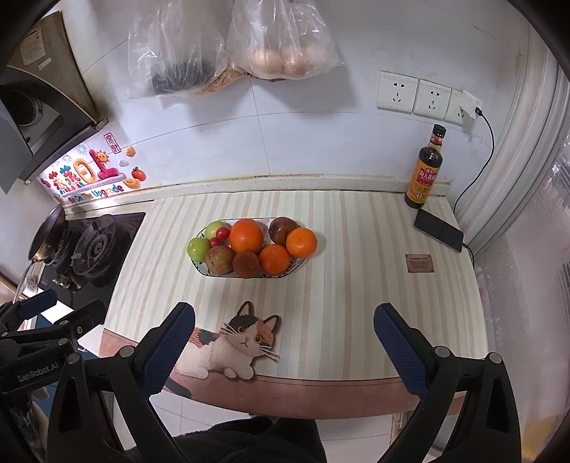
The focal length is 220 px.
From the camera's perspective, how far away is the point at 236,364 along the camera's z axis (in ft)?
1.237

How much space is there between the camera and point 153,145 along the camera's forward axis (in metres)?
0.501

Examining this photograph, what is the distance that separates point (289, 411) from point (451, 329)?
377mm

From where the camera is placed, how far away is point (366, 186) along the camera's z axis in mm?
573

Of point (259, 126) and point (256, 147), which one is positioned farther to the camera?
point (256, 147)

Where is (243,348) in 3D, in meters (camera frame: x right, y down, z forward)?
(-0.080, 0.210, 0.396)

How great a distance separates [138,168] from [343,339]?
29.51 inches

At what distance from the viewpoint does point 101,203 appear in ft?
2.329

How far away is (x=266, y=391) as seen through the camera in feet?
1.125

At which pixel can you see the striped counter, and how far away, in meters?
(355, 271), 0.460 meters

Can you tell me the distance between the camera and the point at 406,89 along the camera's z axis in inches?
12.74

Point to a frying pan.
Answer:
(46, 234)

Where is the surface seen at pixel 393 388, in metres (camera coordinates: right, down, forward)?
(0.209, 0.278, 0.313)

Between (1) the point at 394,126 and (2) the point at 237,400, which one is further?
(1) the point at 394,126

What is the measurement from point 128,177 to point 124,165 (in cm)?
5.7

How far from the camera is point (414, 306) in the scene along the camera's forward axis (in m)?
0.397

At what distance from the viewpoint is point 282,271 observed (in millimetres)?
444

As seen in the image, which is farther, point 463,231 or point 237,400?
point 463,231

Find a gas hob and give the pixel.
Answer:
(90,249)

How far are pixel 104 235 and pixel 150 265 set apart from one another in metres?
0.282

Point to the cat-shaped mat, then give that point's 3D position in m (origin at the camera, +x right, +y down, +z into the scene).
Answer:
(232, 345), at (-0.103, 0.207, 0.401)
